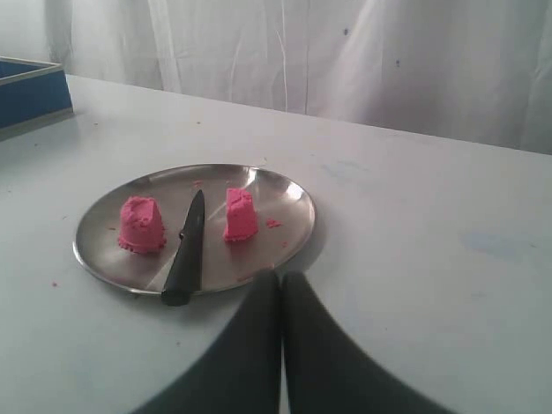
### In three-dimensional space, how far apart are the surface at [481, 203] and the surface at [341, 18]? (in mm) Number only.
452

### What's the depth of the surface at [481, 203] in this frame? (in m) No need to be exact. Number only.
0.53

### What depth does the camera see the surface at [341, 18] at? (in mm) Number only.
792

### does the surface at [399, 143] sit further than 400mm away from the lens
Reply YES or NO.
YES

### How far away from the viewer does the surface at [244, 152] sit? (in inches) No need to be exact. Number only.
26

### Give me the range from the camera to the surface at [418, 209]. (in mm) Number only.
519

